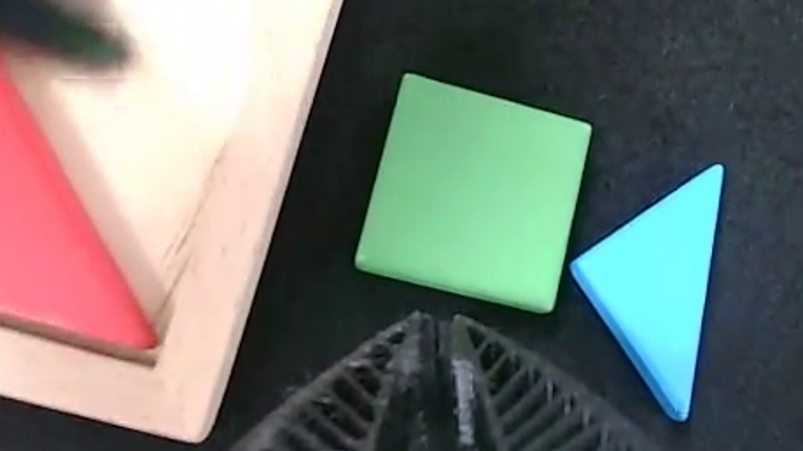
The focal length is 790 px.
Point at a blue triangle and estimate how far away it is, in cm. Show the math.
Position in the image: (658, 282)
Endpoints: (573, 275), (708, 294)
Apparent size = sqrt((708 - 573)^2 + (294 - 275)^2) = 136 px
True size: about 2.6 cm
Distance from the camera = focal length * true size / apparent size = 790 * 2.6 / 136 = 15.1 cm
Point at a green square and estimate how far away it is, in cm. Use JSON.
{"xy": [476, 193], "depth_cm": 14.5}
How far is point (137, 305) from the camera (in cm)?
13.6
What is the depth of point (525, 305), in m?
0.145
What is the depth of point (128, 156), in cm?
14.4
